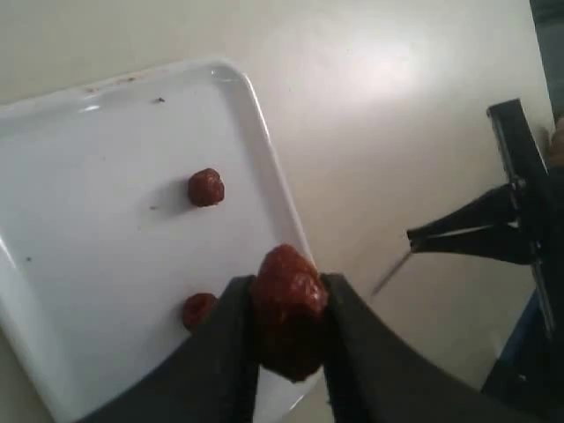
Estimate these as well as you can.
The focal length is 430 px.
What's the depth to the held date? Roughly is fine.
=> about 10 cm
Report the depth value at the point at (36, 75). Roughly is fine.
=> about 23 cm
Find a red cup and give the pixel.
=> I can't tell, because I don't see any red cup.
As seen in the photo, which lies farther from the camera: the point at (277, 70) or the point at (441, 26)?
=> the point at (441, 26)
